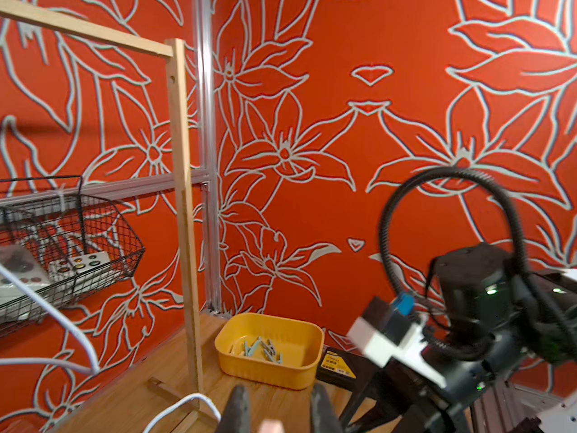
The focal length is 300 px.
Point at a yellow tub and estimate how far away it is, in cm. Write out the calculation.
Position in the image: (294, 336)
Opposite edges: (216, 337), (318, 359)
Size in the image = √((318 − 216)² + (359 − 337)²) = 104 px
Physical size ≈ 25.2 cm
Distance from the camera = focal length × physical size / size in the image = 300 × 25.2 / 104 = 72.7 cm
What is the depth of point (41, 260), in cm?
50.9
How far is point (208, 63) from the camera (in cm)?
81.3
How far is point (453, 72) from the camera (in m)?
0.603
